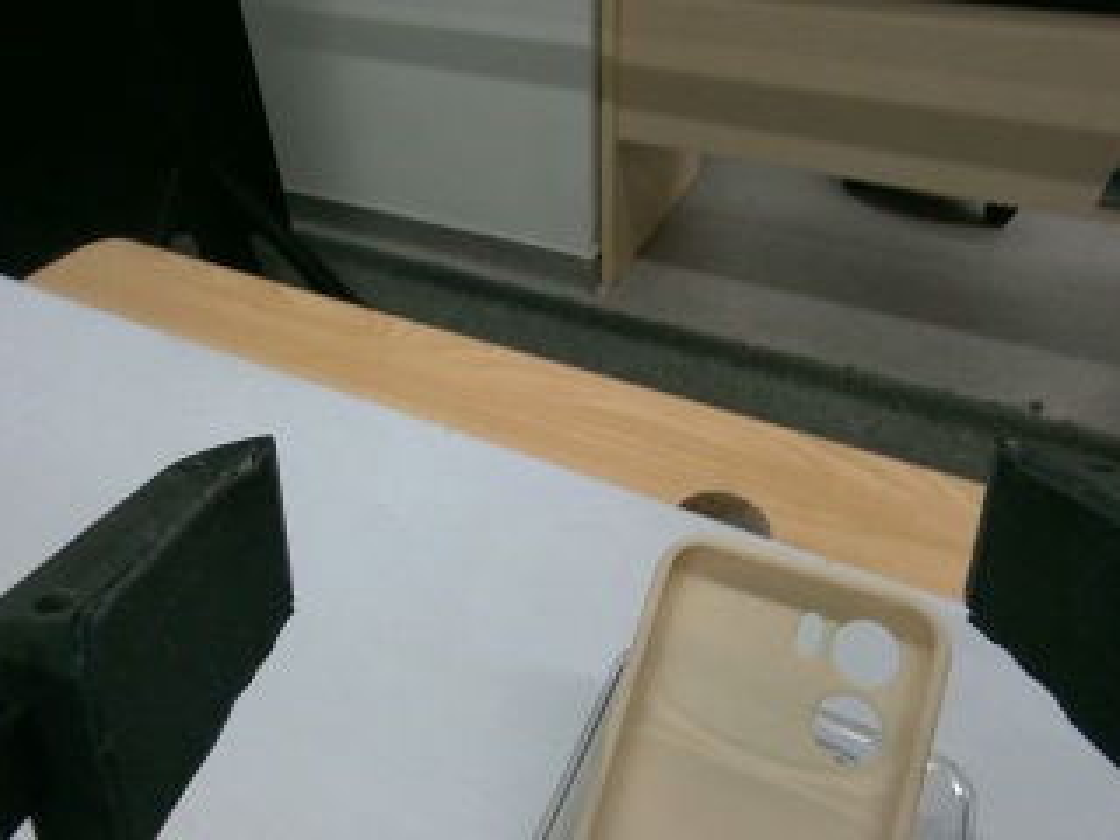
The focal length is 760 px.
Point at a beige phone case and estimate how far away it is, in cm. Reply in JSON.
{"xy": [775, 645], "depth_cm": 21.6}
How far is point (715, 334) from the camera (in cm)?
152.2
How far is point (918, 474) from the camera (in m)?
0.397
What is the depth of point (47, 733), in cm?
5.9
